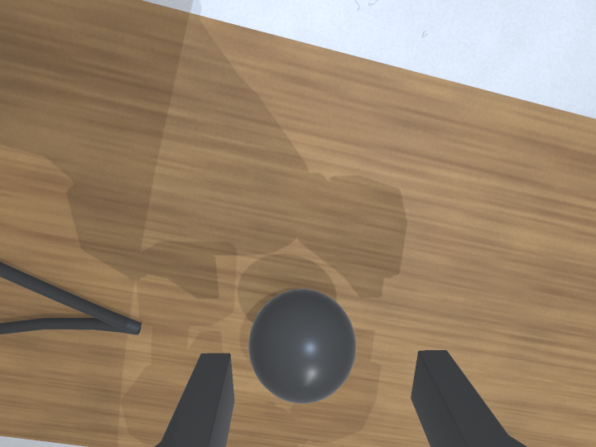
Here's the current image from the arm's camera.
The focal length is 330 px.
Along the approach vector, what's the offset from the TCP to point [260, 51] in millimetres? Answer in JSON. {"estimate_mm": 35}
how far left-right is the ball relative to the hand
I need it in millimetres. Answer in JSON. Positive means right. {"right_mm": -7}
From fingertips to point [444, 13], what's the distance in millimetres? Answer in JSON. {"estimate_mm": 119}
